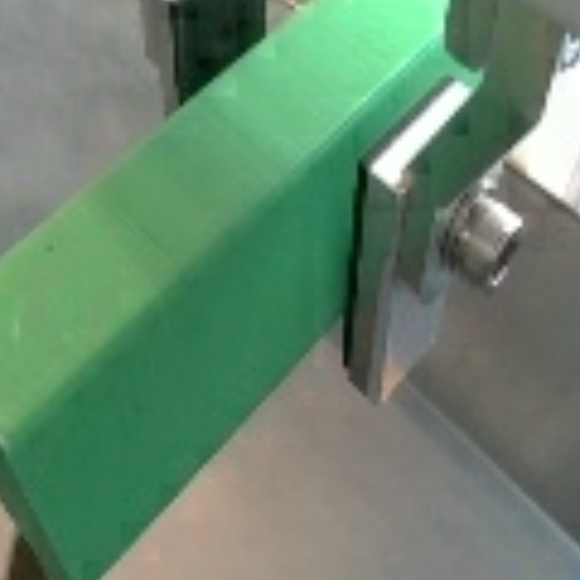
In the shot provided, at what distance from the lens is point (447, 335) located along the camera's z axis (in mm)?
602

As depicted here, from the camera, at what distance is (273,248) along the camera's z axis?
0.111 metres

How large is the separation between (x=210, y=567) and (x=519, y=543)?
0.801 ft

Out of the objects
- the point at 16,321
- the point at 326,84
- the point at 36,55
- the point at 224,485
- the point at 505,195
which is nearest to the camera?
the point at 16,321

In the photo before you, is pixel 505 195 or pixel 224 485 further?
pixel 505 195

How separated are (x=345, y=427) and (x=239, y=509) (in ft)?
0.439

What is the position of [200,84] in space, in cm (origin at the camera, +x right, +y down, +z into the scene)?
(-1.7, -2.8, 14.3)

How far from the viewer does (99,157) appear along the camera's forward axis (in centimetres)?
47.9

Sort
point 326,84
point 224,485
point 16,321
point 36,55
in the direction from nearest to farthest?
point 16,321 < point 326,84 < point 224,485 < point 36,55

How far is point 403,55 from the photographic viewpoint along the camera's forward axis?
12.2cm

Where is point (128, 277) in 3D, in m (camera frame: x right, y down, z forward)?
(-0.021, -0.001, 0.100)

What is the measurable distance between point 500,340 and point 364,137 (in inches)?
19.20

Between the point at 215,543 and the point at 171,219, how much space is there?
284mm

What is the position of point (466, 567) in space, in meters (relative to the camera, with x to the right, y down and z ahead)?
(0.108, 0.127, 0.453)

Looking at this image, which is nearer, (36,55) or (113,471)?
(113,471)

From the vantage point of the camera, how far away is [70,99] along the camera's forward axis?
0.470 m

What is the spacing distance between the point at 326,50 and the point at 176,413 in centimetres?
4.9

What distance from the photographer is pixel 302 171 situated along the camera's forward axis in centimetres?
11.0

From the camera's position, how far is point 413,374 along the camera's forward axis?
2.007 feet

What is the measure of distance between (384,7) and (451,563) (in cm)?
36.6

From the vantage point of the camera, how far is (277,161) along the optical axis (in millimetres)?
110

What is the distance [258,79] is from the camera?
0.390ft

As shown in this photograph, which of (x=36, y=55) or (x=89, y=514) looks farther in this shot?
(x=36, y=55)
